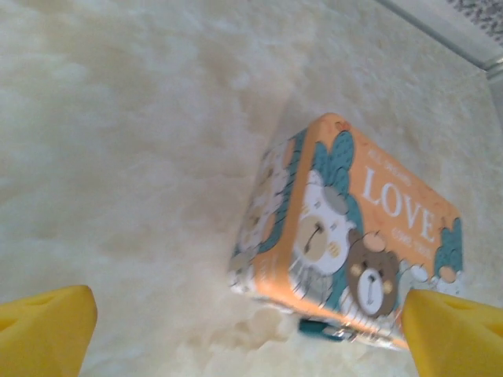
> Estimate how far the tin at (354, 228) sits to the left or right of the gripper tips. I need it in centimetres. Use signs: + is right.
+6.7
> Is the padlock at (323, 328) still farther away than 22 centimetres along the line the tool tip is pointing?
No.
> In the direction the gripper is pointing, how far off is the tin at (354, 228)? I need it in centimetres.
9.7
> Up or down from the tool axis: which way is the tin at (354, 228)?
down
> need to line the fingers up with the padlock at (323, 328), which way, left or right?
right
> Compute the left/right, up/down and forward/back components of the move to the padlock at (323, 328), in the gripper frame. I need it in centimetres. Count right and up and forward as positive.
+5.4, -11.6, +8.8
